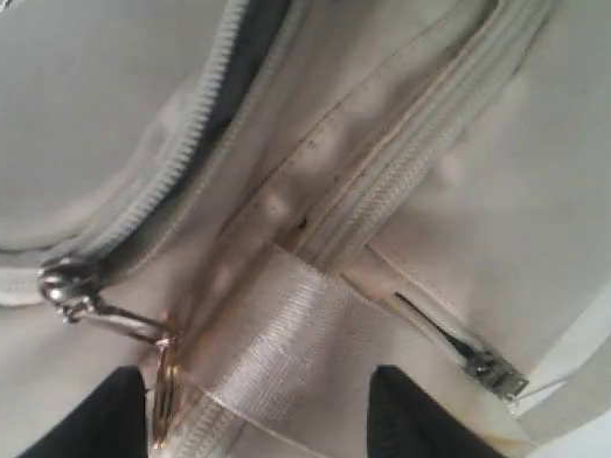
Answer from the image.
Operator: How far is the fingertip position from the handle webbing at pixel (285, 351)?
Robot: approximately 0.7 inches
